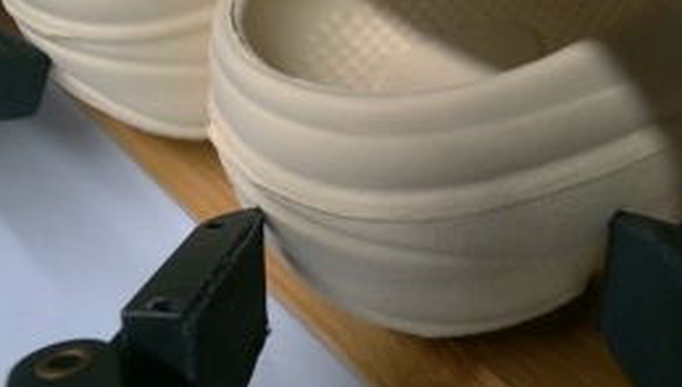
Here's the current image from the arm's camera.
proximity winner point [438, 261] vs point [430, 43]	point [438, 261]
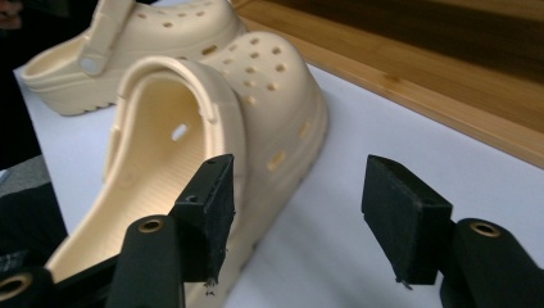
proximity winner point [257, 261] vs point [326, 14]	point [257, 261]
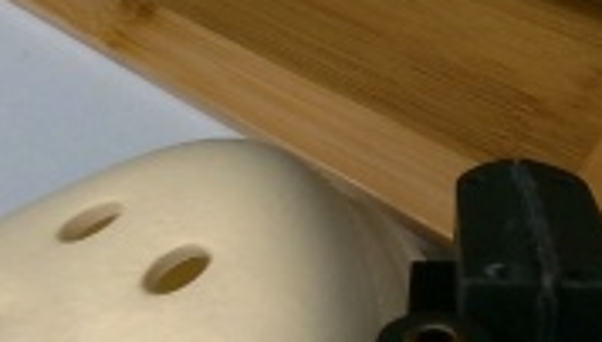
proximity winner point [515, 211] vs point [214, 35]	point [515, 211]
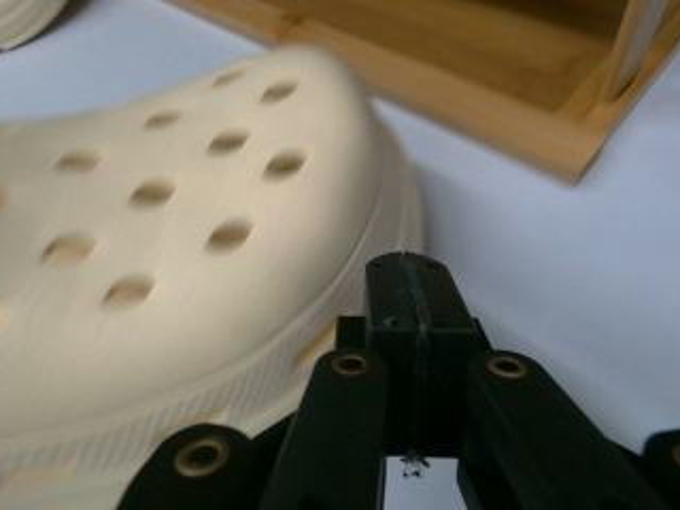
proximity winner point [445, 190] vs point [56, 86]	point [445, 190]
